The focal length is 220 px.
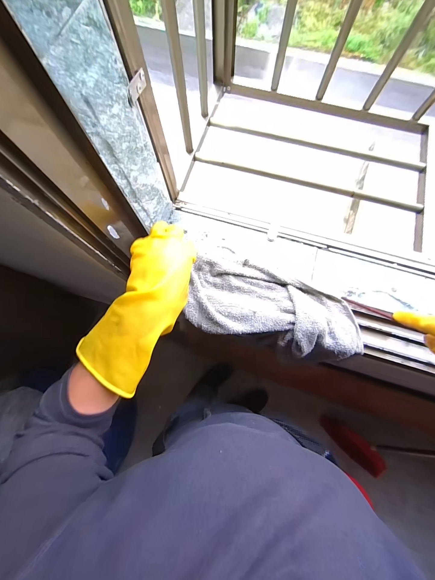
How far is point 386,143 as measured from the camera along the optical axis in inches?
23.28

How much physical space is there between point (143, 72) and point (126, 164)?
10.5 cm

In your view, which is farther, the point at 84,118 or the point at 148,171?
the point at 148,171

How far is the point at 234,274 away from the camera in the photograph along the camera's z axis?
400mm

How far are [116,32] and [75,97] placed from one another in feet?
0.295

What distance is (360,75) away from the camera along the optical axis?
0.928 metres

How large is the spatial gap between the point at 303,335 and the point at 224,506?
0.743 feet

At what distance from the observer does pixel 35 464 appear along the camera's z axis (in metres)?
1.031

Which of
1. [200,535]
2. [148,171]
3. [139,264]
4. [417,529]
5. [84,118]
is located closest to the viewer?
[200,535]

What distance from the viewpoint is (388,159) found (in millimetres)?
575

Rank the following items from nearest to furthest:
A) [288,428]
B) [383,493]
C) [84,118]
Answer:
[84,118], [288,428], [383,493]

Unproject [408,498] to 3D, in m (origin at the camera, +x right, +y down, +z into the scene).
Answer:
(0.894, 0.979, 1.043)

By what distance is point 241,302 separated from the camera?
14.57 inches

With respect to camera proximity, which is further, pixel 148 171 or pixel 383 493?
pixel 383 493

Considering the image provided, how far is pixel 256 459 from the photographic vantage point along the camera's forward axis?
22.6 cm

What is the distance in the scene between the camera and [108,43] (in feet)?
0.673

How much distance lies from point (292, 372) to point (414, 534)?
83.4 cm

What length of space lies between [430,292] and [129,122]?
55.3cm

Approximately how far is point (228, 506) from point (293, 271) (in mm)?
344

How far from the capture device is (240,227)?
17.76 inches

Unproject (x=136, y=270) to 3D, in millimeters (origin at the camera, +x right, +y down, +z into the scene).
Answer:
(-100, -24, 273)

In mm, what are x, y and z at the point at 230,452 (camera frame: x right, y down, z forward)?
(14, 165, 226)

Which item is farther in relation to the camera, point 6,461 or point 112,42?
point 6,461
